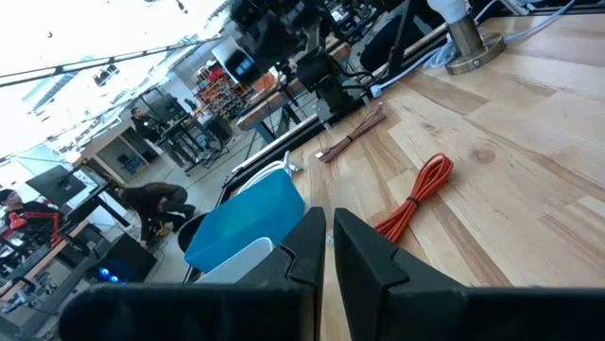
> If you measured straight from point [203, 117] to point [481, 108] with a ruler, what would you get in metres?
About 5.29 m.
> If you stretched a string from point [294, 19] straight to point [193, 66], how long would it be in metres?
About 5.09 m.
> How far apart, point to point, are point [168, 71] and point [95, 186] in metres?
About 2.12 m.
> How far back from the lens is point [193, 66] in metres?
About 5.03 m.
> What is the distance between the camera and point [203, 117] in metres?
About 5.25 m.
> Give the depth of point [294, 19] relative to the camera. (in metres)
About 0.51 m.
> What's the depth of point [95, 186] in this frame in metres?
About 3.95 m.
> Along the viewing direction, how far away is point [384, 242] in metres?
About 0.08 m.
